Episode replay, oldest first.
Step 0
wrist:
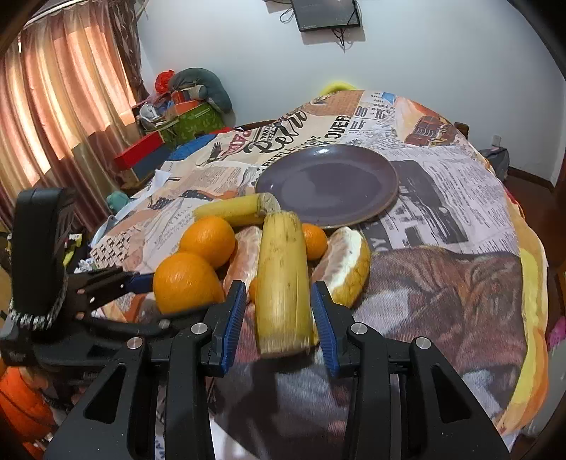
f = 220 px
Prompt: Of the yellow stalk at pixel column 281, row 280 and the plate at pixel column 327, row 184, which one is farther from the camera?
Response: plate

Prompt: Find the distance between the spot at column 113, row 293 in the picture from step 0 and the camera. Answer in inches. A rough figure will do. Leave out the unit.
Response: 6

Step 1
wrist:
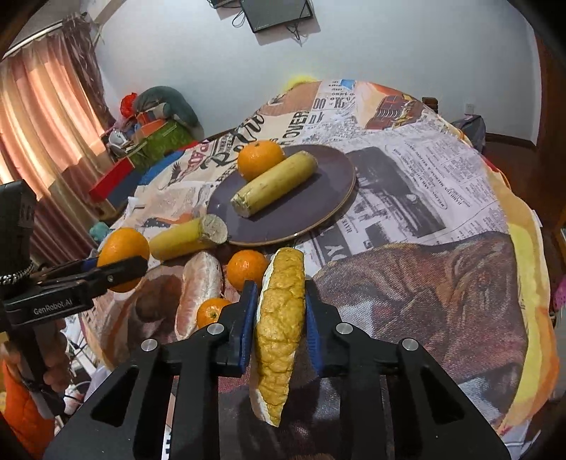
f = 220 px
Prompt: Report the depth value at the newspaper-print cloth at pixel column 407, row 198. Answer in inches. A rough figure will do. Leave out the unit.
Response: 8

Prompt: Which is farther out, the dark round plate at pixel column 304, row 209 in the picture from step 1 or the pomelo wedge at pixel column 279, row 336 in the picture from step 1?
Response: dark round plate

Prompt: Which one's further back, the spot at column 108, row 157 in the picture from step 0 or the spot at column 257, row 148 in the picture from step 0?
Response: spot at column 108, row 157 in the picture from step 0

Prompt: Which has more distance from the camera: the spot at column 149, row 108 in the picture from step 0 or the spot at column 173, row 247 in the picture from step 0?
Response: spot at column 149, row 108 in the picture from step 0

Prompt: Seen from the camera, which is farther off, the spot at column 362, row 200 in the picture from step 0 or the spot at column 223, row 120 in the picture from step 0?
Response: spot at column 223, row 120 in the picture from step 0

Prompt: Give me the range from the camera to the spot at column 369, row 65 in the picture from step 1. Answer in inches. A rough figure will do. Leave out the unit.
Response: 39

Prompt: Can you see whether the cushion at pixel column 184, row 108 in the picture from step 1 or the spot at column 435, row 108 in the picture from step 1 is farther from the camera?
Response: cushion at pixel column 184, row 108 in the picture from step 1

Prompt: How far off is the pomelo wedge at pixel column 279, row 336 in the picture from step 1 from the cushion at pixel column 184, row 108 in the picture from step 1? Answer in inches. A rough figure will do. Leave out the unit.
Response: 72

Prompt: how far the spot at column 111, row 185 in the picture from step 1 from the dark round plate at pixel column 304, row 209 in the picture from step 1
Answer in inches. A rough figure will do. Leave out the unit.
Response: 45

